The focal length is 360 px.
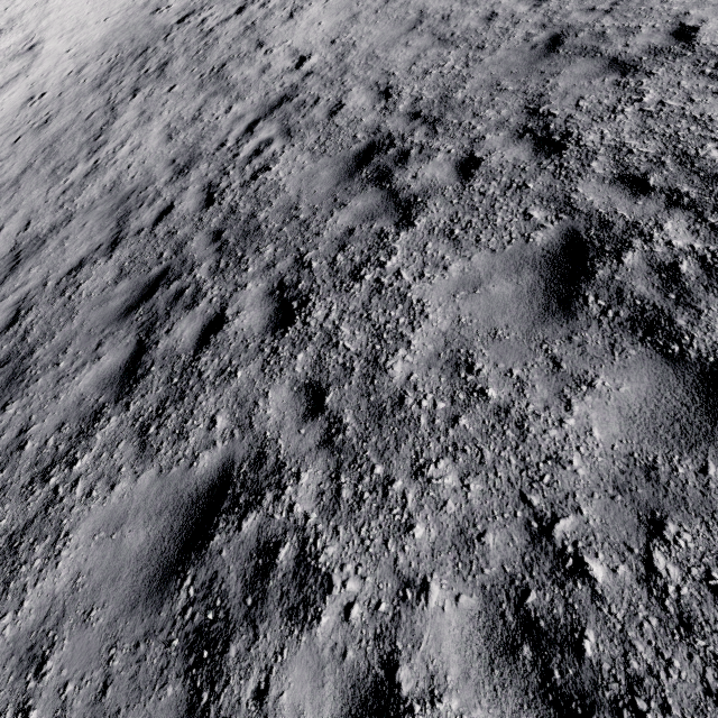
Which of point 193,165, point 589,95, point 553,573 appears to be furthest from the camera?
point 193,165

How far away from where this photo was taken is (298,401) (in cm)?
350

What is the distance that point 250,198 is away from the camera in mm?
6527

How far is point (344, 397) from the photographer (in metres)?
3.37

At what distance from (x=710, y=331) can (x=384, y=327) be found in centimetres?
262

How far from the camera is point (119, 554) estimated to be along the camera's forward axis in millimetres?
3109

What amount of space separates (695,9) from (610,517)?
841 centimetres

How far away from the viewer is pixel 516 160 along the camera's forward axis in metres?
4.75

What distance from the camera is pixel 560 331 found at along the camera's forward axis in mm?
3117

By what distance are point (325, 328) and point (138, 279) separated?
405cm

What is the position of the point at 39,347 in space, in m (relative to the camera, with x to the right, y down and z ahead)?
(-5.07, -0.19, 5.70)

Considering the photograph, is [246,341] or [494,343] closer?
[494,343]

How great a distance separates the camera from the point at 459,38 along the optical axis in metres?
7.76

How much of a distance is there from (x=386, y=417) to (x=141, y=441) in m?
2.67

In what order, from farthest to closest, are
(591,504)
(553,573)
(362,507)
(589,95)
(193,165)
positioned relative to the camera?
(193,165)
(589,95)
(362,507)
(591,504)
(553,573)

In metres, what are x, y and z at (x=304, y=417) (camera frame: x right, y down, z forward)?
(-0.51, 0.55, 3.37)

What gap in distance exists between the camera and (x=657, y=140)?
4.18 m

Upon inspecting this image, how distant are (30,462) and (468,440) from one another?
4.86m

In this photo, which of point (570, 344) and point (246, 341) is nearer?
point (570, 344)

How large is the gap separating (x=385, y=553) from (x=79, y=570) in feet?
9.01

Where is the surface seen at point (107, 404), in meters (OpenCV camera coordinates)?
(-3.06, 0.55, 4.36)

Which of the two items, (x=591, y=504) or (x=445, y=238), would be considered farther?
(x=445, y=238)

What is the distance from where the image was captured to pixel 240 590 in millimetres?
2641
